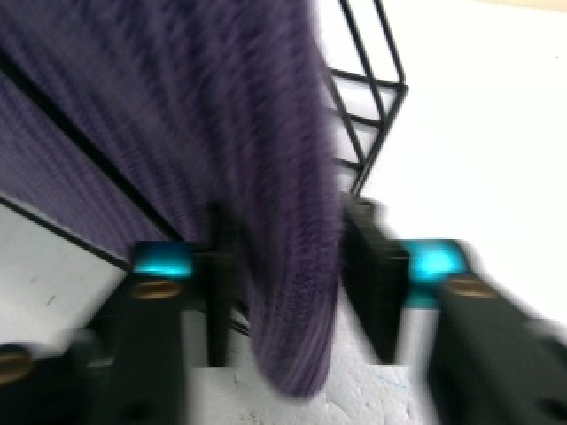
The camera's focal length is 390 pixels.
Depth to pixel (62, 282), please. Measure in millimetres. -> Maybe 163 millimetres.
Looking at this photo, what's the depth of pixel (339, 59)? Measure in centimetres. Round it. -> It's 24 centimetres away.
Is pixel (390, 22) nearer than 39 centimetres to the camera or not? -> yep
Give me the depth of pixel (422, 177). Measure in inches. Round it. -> Close to 8 inches.
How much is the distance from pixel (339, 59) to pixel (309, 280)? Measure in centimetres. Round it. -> Straight line: 19 centimetres.
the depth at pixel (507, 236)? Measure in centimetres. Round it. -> The camera is 17 centimetres from pixel (507, 236).
